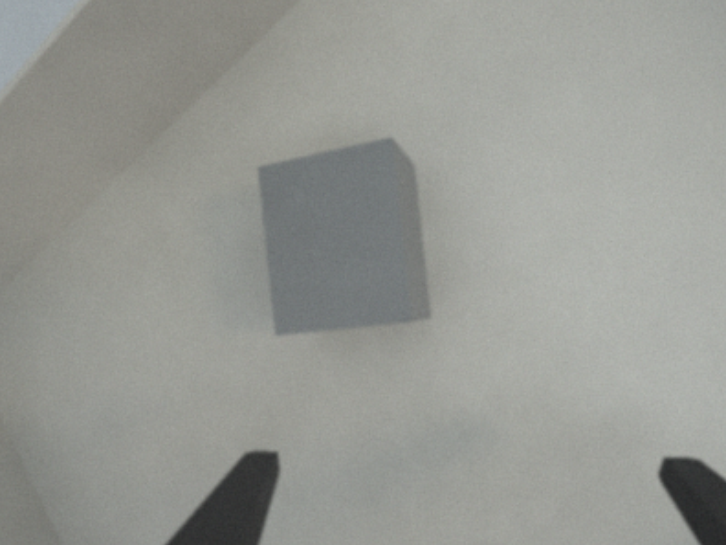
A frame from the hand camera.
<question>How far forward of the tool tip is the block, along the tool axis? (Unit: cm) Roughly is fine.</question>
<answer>about 4 cm</answer>
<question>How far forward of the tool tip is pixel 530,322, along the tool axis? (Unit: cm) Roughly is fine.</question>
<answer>about 4 cm</answer>
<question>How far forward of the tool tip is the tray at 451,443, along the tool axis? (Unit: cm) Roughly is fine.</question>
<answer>about 3 cm</answer>
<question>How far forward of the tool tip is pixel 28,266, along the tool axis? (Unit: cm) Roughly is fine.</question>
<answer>about 9 cm</answer>
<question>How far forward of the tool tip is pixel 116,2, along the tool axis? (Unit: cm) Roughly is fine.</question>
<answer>about 6 cm</answer>
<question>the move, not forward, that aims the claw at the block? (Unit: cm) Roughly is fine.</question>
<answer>3 cm left, then 3 cm up</answer>
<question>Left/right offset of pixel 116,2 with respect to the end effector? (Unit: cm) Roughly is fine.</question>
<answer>8 cm left</answer>
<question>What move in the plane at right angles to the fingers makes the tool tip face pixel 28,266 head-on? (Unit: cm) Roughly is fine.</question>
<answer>15 cm left, then 1 cm up</answer>
